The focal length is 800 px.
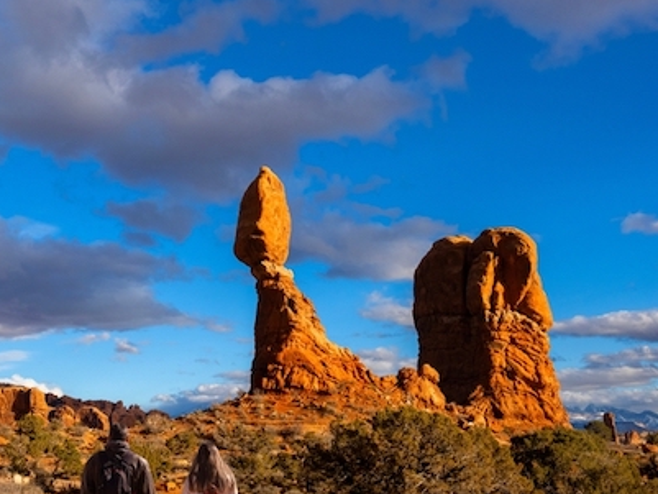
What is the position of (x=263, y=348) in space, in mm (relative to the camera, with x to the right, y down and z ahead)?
(-4910, 7564, 58907)

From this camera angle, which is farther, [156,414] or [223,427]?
[156,414]

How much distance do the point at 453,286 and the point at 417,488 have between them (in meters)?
57.7

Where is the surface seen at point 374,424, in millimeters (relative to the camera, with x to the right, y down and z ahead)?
(893, 3540, 16066)

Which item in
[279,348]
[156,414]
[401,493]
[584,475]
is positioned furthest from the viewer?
[156,414]

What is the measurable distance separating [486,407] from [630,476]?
137 ft

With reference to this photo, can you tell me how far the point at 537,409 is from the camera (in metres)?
64.9

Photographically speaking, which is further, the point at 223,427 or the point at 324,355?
the point at 324,355

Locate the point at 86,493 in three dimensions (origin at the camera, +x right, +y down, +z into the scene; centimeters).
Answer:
(-256, 260, 832)

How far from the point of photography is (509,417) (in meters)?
62.6

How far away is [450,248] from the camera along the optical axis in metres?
74.2

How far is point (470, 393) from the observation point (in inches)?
2582

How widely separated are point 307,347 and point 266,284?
5.93 meters

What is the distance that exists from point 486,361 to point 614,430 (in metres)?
15.0

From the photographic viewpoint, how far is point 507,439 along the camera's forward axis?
171ft

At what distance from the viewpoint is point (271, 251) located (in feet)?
200

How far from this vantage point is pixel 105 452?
8.44m

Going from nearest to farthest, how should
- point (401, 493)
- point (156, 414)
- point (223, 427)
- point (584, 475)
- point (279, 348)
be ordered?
1. point (401, 493)
2. point (584, 475)
3. point (223, 427)
4. point (279, 348)
5. point (156, 414)

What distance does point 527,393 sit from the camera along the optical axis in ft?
215

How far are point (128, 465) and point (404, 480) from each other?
8019 mm

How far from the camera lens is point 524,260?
228 ft

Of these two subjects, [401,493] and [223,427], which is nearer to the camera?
[401,493]

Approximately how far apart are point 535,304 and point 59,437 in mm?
41705
